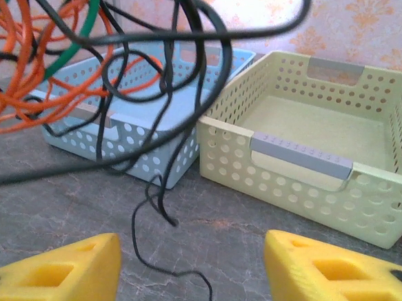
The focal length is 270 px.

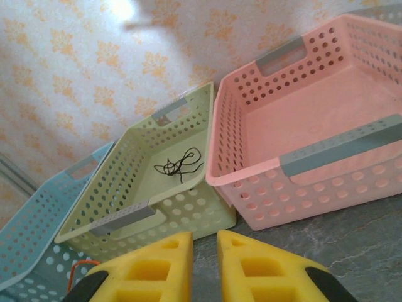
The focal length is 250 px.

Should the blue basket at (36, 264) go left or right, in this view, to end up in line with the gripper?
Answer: Right.
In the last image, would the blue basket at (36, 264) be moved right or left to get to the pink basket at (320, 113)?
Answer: Right.
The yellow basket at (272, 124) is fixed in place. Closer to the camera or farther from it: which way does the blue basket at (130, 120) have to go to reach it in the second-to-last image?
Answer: Farther.
